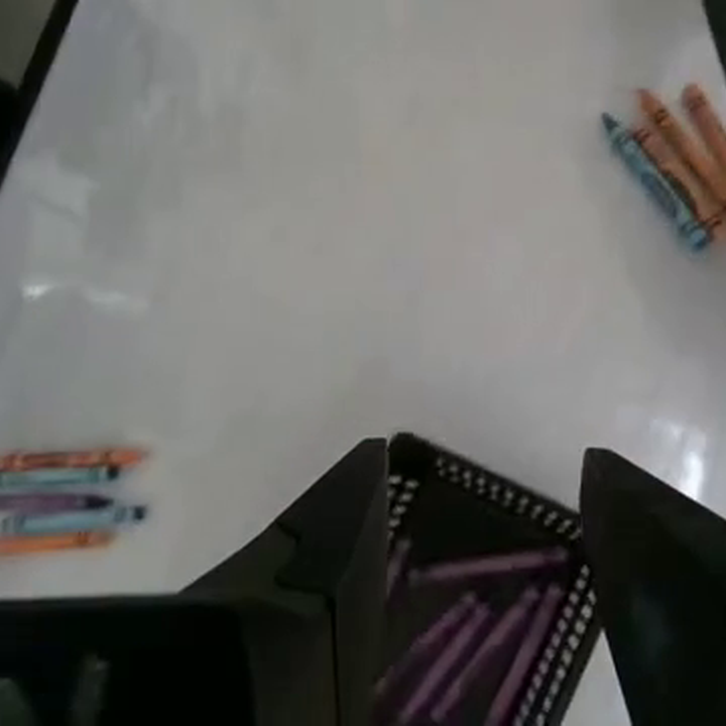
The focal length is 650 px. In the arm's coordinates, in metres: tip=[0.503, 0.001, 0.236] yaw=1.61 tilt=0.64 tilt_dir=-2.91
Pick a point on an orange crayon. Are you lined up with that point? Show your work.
Orange crayon: at (694, 99)
Spot straight below the gripper: (508, 518)
Offset right in the picture ≈ 0.107 m
Offset up in the picture ≈ 0.216 m
Picture right, in the arm's axes = (cos(yaw), sin(yaw)) = (cos(1.61), sin(1.61)) = (-0.039, 0.999)
Picture up, in the arm's axes = (-sin(yaw), cos(yaw)) = (-0.999, -0.039)
Move = offset right × picture right + offset up × picture up = 0.107 × (-0.039, 0.999) + 0.216 × (-0.999, -0.039) = (-0.220, 0.098) m
New position = tip + move = (0.503, 0.001) + (-0.220, 0.098) = (0.283, 0.099) m
Length of the move = √((-0.220)² + 0.098²) = 0.241 m
Lined up (within 0.02 m)? 0.241 ≥ 0.02, so no
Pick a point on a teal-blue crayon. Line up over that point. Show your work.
Teal-blue crayon: at (59, 523)
Spot straight below the gripper: (508, 518)
Offset right in the picture ≈ -0.246 m
Offset up in the picture ≈ -0.002 m
Picture right, in the arm's axes = (cos(yaw), sin(yaw)) = (cos(1.61), sin(1.61)) = (-0.039, 0.999)
Picture up, in the arm's axes = (-sin(yaw), cos(yaw)) = (-0.999, -0.039)
Move = offset right × picture right + offset up × picture up = -0.246 × (-0.039, 0.999) + (-0.002) × (-0.999, -0.039) = (0.012, -0.246) m
New position = tip + move = (0.503, 0.001) + (0.012, -0.246) = (0.515, -0.245) m
Length of the move = √(0.012² + (-0.246)²) = 0.246 m
Lined up to begin with (within 0.02 m)? 0.246 ≥ 0.02, so no
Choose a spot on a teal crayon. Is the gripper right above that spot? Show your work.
Teal crayon: at (668, 198)
Spot straight below the gripper: (508, 518)
Offset right in the picture ≈ 0.088 m
Offset up in the picture ≈ 0.161 m
Picture right, in the arm's axes = (cos(yaw), sin(yaw)) = (cos(1.61), sin(1.61)) = (-0.039, 0.999)
Picture up, in the arm's axes = (-sin(yaw), cos(yaw)) = (-0.999, -0.039)
Move = offset right × picture right + offset up × picture up = 0.088 × (-0.039, 0.999) + 0.161 × (-0.999, -0.039) = (-0.164, 0.082) m
New position = tip + move = (0.503, 0.001) + (-0.164, 0.082) = (0.339, 0.083) m
Length of the move = √((-0.164)² + 0.082²) = 0.183 m
Lined up (within 0.02 m)? 0.183 ≥ 0.02, so no
